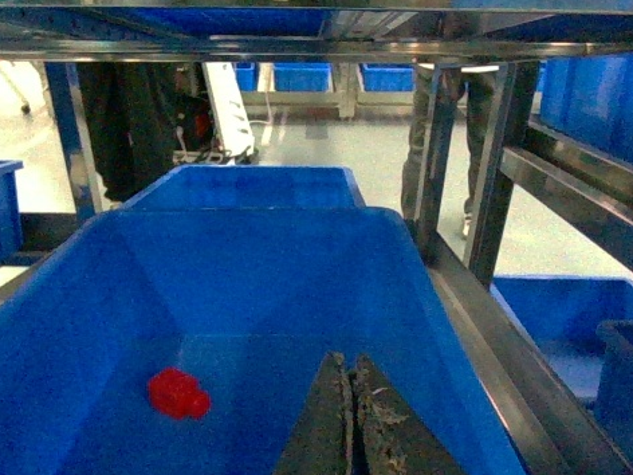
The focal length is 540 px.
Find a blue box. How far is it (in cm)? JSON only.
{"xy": [2, 431], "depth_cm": 36.9}
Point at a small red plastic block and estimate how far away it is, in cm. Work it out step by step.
Position in the image: (177, 396)
Edge pixels: (156, 374), (200, 418)
Size in the image = sqrt((200 - 156)**2 + (418 - 374)**2) = 62 px
True size ~ 6.2 cm
Distance from the camera = focal length * true size / size in the image = 540 * 6.2 / 62 = 54.0 cm
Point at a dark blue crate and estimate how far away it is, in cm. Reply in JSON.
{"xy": [192, 185], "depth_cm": 102.2}
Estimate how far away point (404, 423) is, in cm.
8.0
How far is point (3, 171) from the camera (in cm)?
99.2
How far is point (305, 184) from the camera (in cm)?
105.3
